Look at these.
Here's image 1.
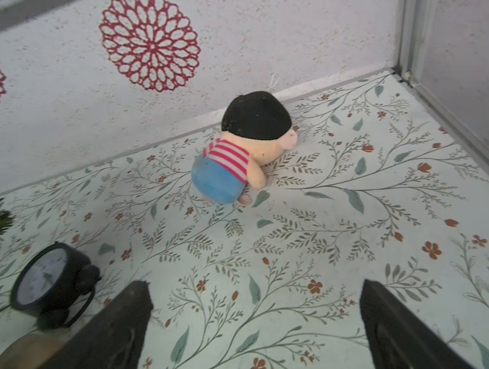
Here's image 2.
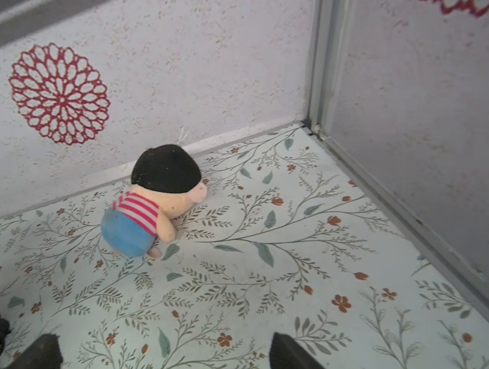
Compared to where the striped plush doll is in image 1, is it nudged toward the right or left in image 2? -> left
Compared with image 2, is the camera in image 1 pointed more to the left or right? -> left
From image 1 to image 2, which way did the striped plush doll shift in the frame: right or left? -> left
